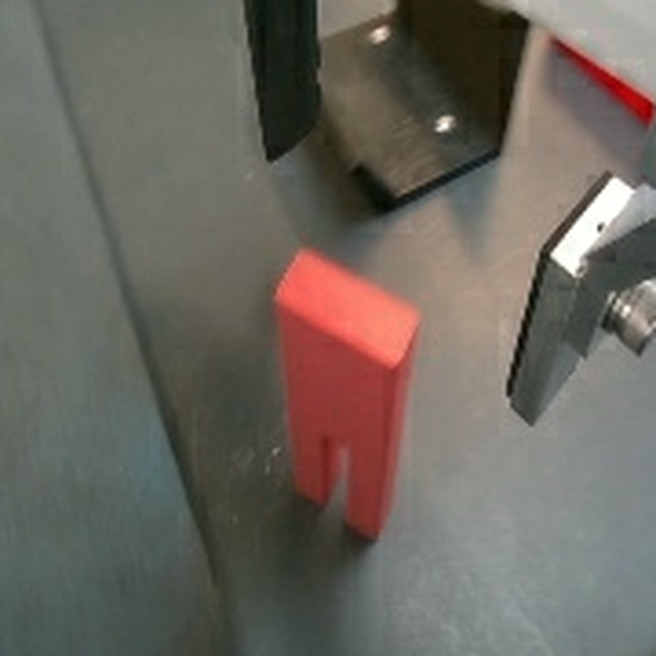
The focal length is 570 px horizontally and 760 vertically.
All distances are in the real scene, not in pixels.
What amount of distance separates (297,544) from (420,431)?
0.068 m

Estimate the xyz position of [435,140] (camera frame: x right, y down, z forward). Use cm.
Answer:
(6.4, -8.4, 33.7)

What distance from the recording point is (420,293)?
0.295m

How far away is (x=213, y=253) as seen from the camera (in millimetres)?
309

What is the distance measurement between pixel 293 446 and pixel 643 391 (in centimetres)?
17.4

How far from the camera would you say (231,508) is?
9.64 inches

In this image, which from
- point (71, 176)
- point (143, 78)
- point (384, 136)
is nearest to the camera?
point (71, 176)

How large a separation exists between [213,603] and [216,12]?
12.36 inches

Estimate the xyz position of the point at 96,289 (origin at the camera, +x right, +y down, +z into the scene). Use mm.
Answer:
(-106, -13, 272)

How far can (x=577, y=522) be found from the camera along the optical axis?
0.237m

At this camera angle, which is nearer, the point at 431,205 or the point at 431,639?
the point at 431,639

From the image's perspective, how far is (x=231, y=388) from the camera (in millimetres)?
272

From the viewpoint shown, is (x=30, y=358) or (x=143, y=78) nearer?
(x=30, y=358)

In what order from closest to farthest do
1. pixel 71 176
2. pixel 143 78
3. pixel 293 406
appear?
pixel 293 406 < pixel 71 176 < pixel 143 78

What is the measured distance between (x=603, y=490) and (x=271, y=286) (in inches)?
6.94

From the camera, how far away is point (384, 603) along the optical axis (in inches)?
8.86

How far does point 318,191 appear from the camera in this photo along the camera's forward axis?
0.329 meters

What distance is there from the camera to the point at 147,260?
30.8 centimetres

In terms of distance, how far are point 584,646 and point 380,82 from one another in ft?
0.876

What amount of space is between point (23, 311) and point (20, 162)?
0.083 metres

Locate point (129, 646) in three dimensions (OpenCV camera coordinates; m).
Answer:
(-0.063, 0.076, 0.184)

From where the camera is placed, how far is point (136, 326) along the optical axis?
0.948 ft

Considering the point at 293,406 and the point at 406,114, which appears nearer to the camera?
the point at 293,406
